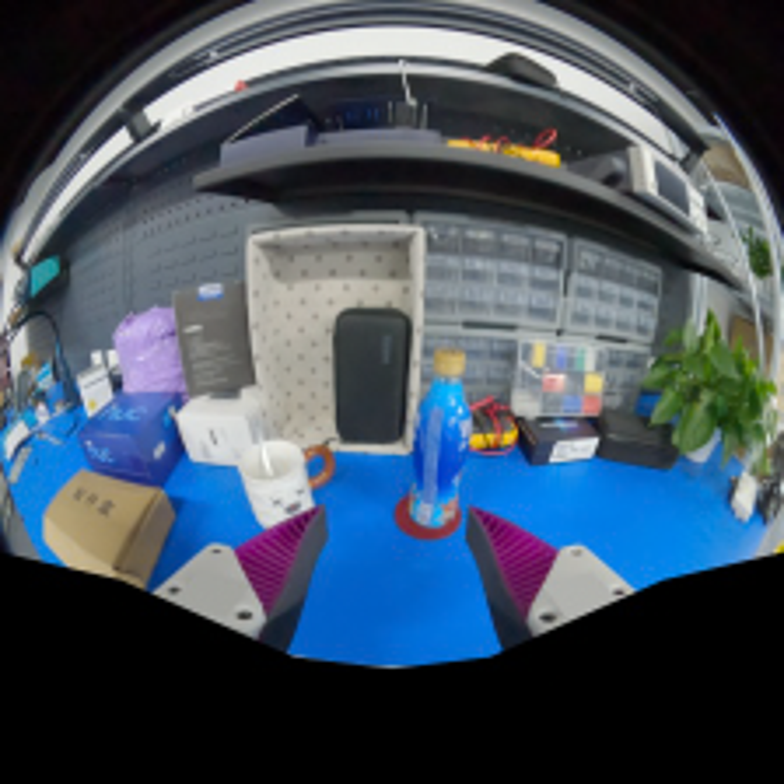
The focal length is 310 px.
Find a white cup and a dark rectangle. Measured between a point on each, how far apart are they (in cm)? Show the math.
White cup: at (278, 484), depth ≈ 38.9 cm
Dark rectangle: at (372, 372), depth ≈ 57.4 cm
Gap across the image ≈ 20.3 cm
Depth gap = 57.4 - 38.9 = 18.5 cm
Total distance = sqrt(gap across the image^2 + depth gap^2) = sqrt(20.3^2 + 18.5^2) = 27.5 cm
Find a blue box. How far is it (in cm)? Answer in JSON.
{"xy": [138, 435], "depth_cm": 42.3}
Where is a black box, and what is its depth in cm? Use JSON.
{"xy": [635, 435], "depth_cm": 54.1}
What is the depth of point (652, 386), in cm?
57.1
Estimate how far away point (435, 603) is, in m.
0.342
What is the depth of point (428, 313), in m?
0.652
